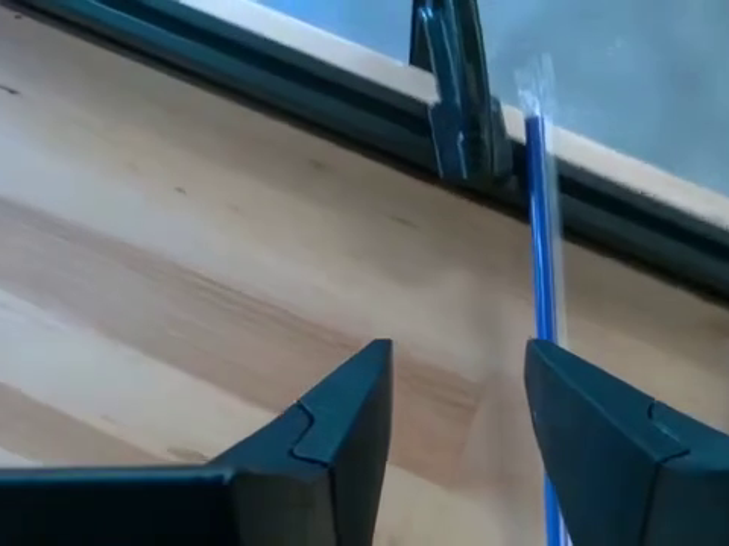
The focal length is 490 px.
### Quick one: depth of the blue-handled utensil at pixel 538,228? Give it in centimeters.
approx. 15.7 centimetres

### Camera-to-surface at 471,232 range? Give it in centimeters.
approx. 16.5 centimetres

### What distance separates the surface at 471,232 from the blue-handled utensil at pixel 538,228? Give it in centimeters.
approx. 2.2 centimetres

